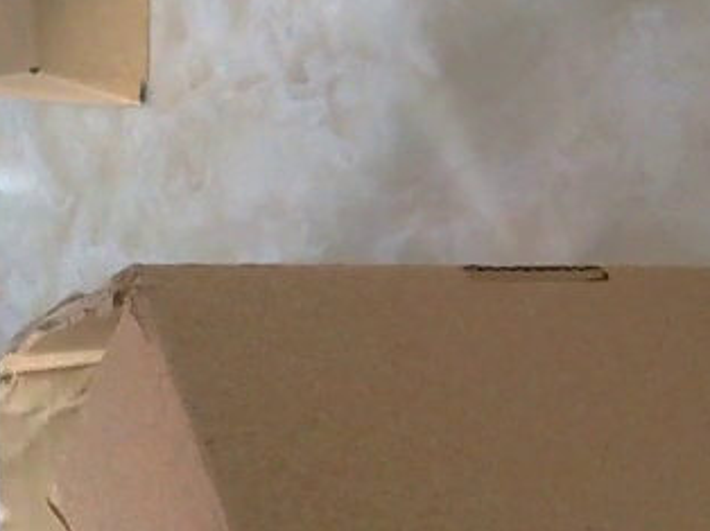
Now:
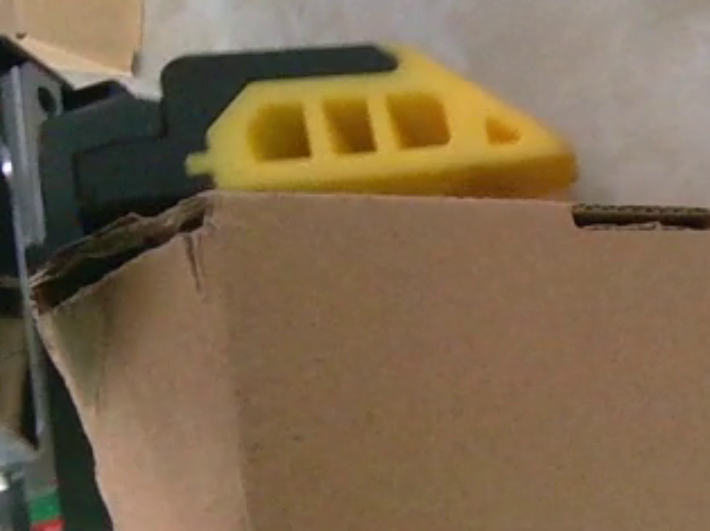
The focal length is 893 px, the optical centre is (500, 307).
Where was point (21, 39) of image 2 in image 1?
[35, 74]
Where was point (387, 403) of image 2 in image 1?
moved
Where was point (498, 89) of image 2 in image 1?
[466, 89]
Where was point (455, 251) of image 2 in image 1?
moved
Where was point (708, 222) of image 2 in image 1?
moved
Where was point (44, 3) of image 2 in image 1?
[55, 39]
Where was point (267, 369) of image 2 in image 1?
moved
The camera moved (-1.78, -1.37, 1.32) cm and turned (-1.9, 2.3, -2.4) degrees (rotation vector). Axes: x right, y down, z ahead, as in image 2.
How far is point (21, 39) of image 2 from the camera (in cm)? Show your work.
In image 1: (35, 74)
Lens distortion: small
With the camera's turn undone = (35, 74) rotated by (1.9, -2.3, 2.4) degrees = (-5, 16)
Disparity in x = -5 - 21 = -26 px
Pixels from centre = -5 - 500 = -505 px
Depth = (focal length · move right - pixels from centre · move ahead) / disparity = (893 · (-1.78) - (-505) · 1.32) / (-26) = (-1589.54 - (-666.6)) / (-26) = -922.94 / (-26) = 35.5 cm
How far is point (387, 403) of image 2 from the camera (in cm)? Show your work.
In image 1: it moved, so can't triangulate
Depth by eye ≈ 10.4 cm
